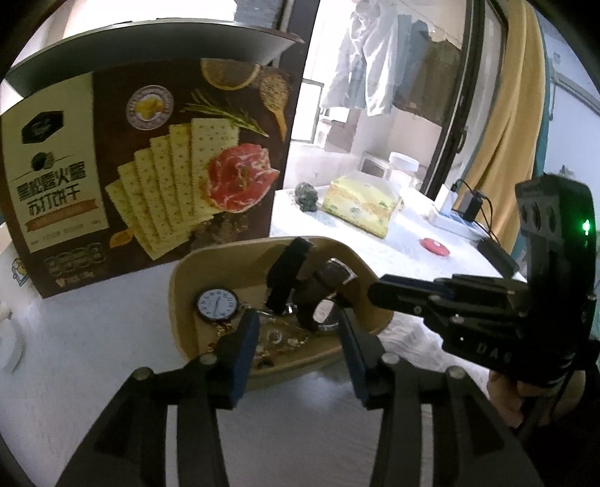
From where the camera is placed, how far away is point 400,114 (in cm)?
151.1

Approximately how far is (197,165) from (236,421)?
218 millimetres

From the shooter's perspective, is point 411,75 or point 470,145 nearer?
point 470,145

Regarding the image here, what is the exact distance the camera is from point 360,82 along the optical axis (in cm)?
105.3

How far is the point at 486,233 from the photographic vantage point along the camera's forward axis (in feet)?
1.363

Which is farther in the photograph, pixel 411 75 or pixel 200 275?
pixel 411 75

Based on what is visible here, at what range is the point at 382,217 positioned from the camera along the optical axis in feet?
1.115

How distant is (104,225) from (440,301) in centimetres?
27.7

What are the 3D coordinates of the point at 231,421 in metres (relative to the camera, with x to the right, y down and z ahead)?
(-0.046, 0.118, 0.128)

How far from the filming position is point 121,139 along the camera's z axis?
13.0cm

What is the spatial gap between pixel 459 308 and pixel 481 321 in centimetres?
1.6

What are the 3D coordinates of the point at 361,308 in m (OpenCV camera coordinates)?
(0.061, 0.049, 0.206)

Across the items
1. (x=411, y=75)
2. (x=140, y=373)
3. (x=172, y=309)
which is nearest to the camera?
(x=140, y=373)

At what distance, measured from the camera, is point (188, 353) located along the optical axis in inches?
4.66

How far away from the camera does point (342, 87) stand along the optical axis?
107.0 cm

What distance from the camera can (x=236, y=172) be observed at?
222 mm

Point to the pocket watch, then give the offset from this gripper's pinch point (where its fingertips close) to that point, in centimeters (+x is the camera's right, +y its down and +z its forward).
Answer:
(216, 304), offset (-7.1, 0.8, 6.4)

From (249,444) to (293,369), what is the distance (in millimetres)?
69
